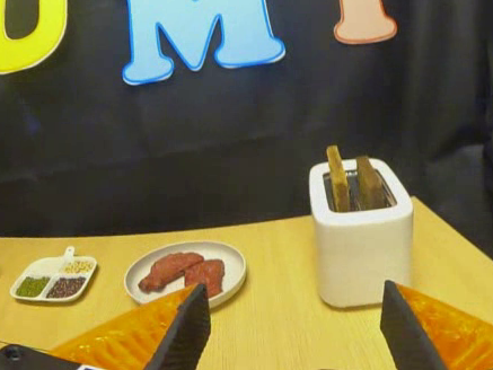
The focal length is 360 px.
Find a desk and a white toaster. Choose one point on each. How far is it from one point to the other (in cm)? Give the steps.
Desk: pixel (271, 323), depth ≈ 40.6 cm
White toaster: pixel (361, 249), depth ≈ 38.1 cm
Gap in the image plane ≈ 16.6 cm
Depth gap = 40.6 − 38.1 = 2.5 cm
Distance = √(gap in the image plane² + depth gap²) = √(16.6² + 2.5²) = 16.8 cm
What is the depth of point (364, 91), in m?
0.845
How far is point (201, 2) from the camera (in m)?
0.723
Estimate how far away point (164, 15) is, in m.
0.712
